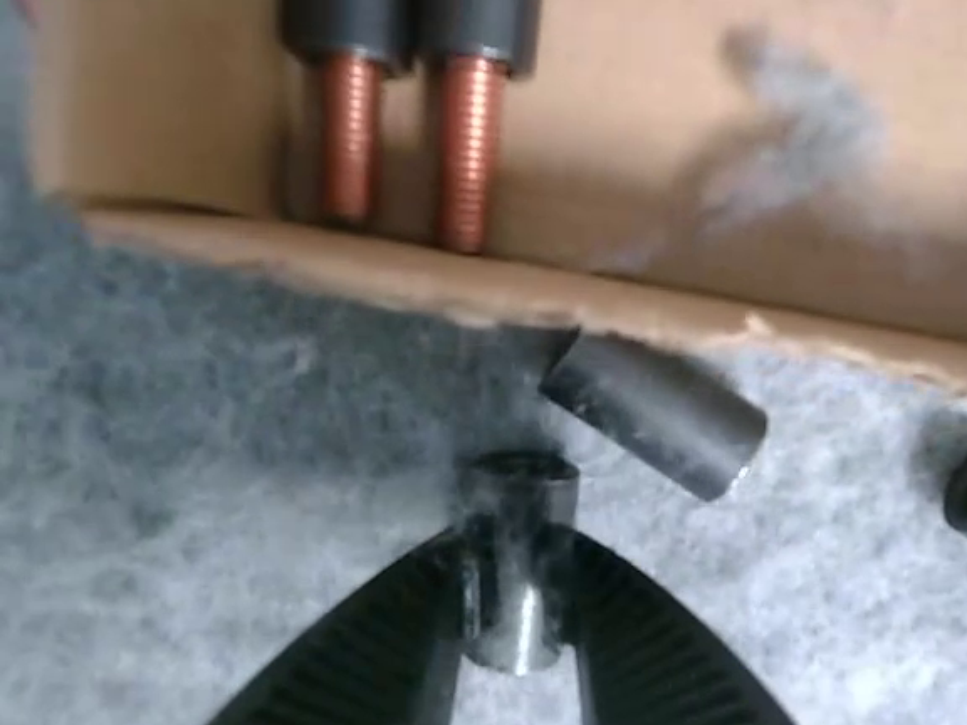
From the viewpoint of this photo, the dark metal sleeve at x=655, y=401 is 4 inches away.
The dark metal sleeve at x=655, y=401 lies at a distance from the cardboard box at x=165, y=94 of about 3 inches.
